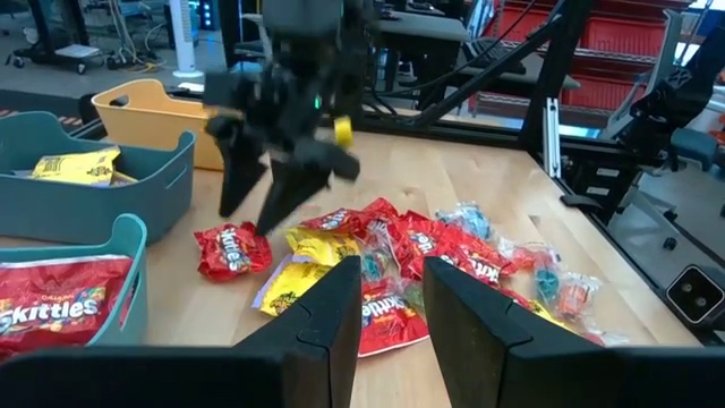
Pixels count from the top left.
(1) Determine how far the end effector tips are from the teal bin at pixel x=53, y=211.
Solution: 34.7 cm
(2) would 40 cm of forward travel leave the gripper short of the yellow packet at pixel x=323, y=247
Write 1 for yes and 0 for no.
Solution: 0
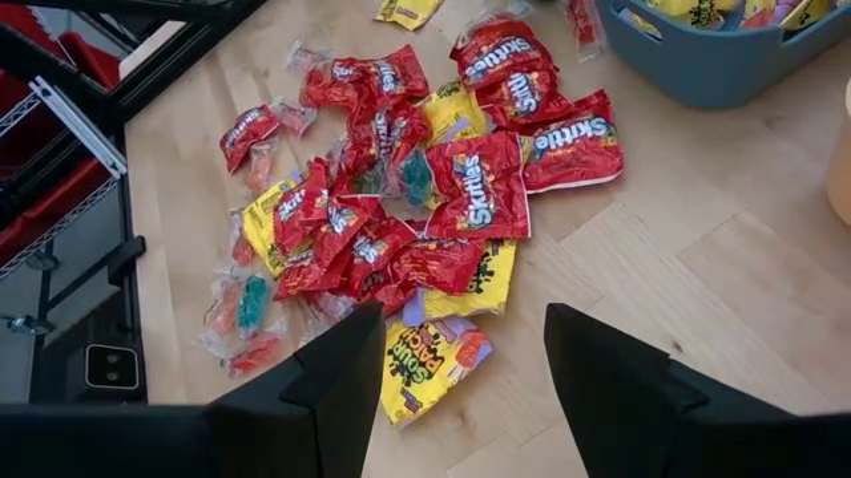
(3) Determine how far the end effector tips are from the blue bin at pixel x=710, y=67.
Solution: 22.7 cm
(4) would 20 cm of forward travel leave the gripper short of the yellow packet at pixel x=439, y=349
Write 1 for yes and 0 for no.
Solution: 0
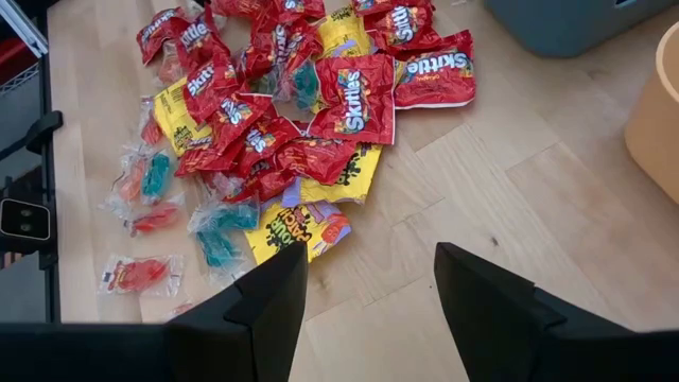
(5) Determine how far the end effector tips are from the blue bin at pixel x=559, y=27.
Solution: 23.1 cm
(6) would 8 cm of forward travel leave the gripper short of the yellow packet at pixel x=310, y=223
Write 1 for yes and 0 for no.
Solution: 1
